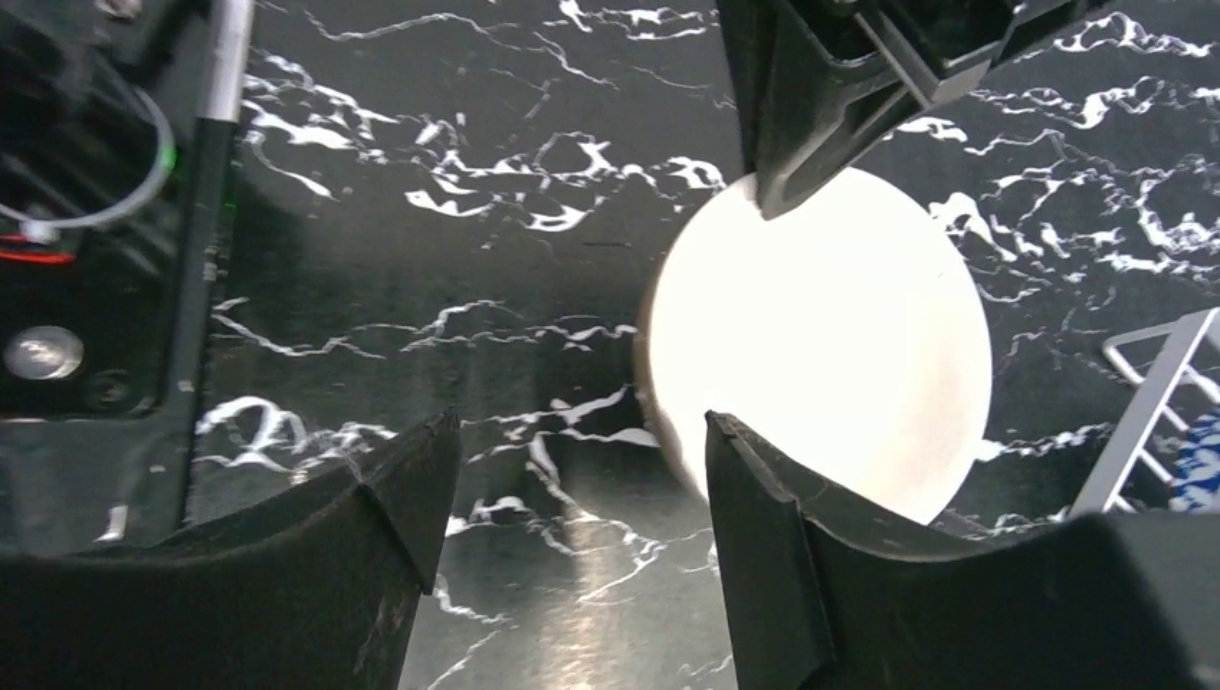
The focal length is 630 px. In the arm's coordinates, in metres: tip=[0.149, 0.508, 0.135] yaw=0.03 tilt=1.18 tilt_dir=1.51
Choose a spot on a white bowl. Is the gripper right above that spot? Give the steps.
White bowl: at (815, 324)
Spot straight below the gripper: (528, 474)
Offset right in the picture ≈ 0.082 m
Offset up in the picture ≈ 0.041 m
Picture right, in the arm's axes = (cos(yaw), sin(yaw)) = (cos(0.03), sin(0.03)) = (1.000, 0.030)
Picture up, in the arm's axes = (-sin(yaw), cos(yaw)) = (-0.030, 1.000)
Move = offset right × picture right + offset up × picture up = 0.082 × (1.000, 0.030) + 0.041 × (-0.030, 1.000) = (0.081, 0.043) m
New position = tip + move = (0.149, 0.508) + (0.081, 0.043) = (0.230, 0.551) m
Distance to move = √(0.081² + 0.043²) = 0.092 m
Lined up (within 0.02 m)? 0.092 ≥ 0.02, so no
